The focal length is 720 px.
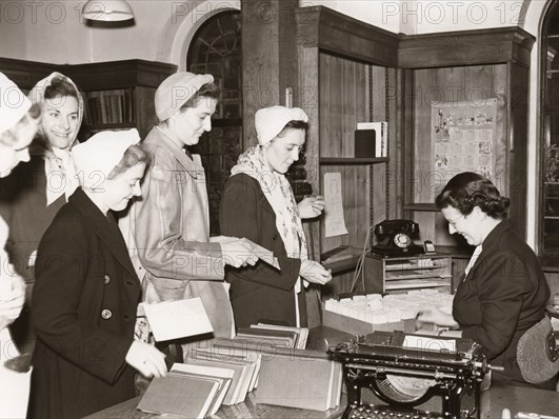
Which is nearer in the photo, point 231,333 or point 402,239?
point 231,333

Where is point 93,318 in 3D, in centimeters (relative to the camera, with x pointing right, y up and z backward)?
(-59, -35, -228)

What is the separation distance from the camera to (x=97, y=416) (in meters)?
2.15

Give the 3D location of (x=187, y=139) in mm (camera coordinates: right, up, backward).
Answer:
(-377, 288, -2951)

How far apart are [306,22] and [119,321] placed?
83.6 inches

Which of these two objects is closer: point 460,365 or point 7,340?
point 460,365

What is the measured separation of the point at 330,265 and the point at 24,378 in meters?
2.24

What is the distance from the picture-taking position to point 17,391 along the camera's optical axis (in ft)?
8.21

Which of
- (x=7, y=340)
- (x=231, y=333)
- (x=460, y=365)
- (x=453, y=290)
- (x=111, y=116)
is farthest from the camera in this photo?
(x=111, y=116)

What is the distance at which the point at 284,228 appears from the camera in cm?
346

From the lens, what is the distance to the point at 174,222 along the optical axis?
2.81m

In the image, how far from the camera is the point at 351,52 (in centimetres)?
433

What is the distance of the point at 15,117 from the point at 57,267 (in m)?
0.66

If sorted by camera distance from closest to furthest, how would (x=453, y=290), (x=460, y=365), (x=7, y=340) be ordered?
1. (x=460, y=365)
2. (x=7, y=340)
3. (x=453, y=290)

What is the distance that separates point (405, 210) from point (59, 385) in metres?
3.45

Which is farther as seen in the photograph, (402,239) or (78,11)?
(78,11)

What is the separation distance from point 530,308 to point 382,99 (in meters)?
2.53

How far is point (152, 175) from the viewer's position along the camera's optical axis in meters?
2.79

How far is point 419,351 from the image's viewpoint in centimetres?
208

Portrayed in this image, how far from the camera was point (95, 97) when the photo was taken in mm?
6844

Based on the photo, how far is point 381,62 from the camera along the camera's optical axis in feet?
16.0

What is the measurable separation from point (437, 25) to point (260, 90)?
7.22 feet

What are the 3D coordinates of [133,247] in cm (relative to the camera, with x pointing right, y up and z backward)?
(-60, -16, -294)
